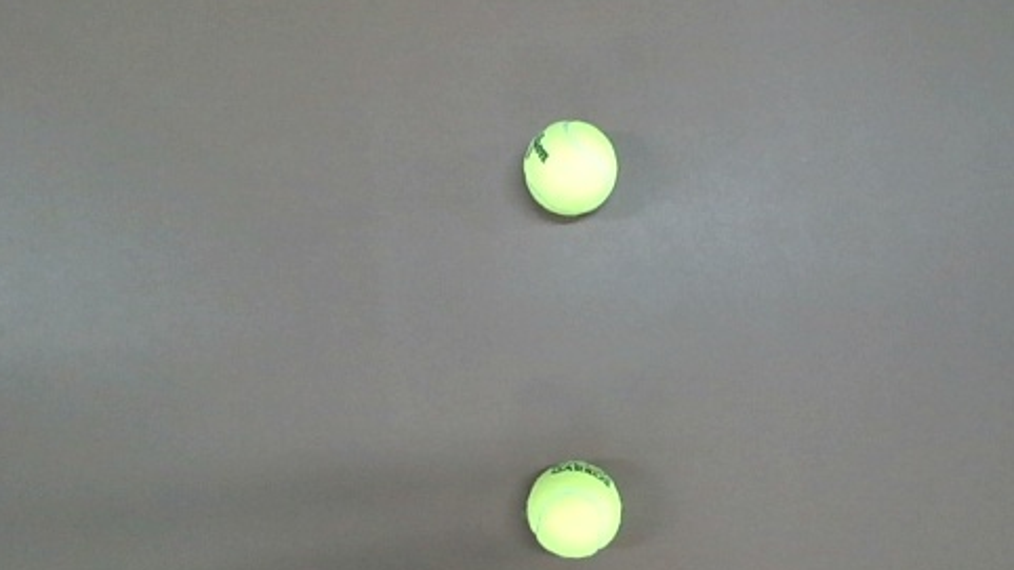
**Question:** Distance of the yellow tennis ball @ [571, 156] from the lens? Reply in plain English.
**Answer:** From the lens, the yellow tennis ball @ [571, 156] is about 56.4 cm away.

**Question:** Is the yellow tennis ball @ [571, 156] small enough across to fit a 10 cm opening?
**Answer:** Yes.

